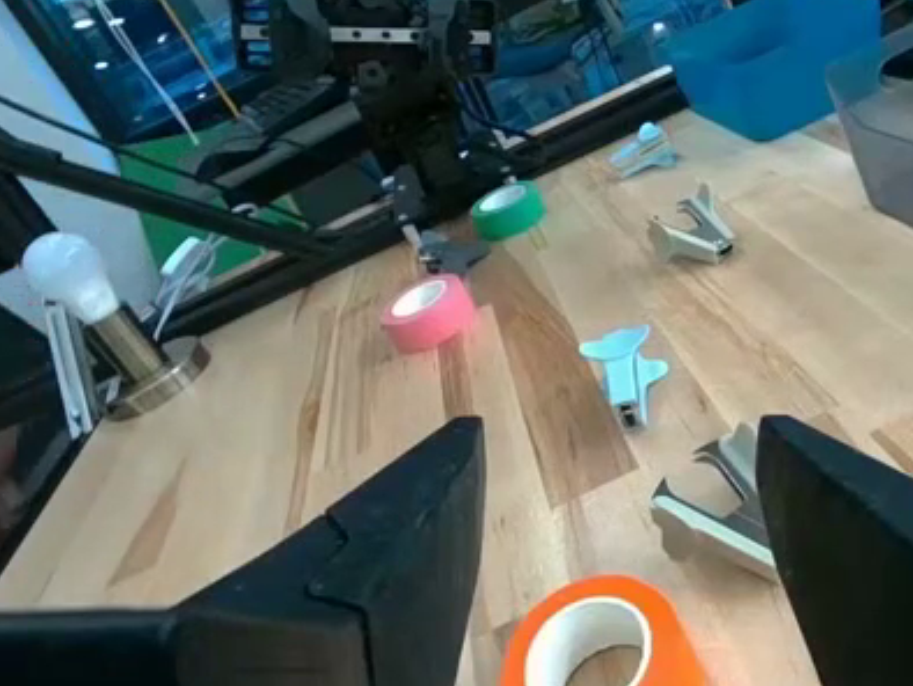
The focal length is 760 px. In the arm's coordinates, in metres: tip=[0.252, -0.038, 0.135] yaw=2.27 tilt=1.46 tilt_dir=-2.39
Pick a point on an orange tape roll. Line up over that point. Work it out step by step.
Orange tape roll: pixel (596, 659)
Where the gripper would land: below the picture
Offset right in the picture ≈ -0.060 m
Offset up in the picture ≈ 0.090 m
Picture right, in the arm's axes = (cos(yaw), sin(yaw)) = (cos(2.27), sin(2.27)) = (-0.644, 0.765)
Picture up, in the arm's axes = (-sin(yaw), cos(yaw)) = (-0.765, -0.644)
Move = offset right × picture right + offset up × picture up = -0.060 × (-0.644, 0.765) + 0.090 × (-0.765, -0.644) = (-0.030, -0.104) m
New position = tip + move = (0.252, -0.038) + (-0.030, -0.104) = (0.222, -0.142) m
Distance to move = √((-0.030)² + (-0.104)²) = 0.108 m
Lined up before moving (within 0.02 m)? 0.108 ≥ 0.02, so no
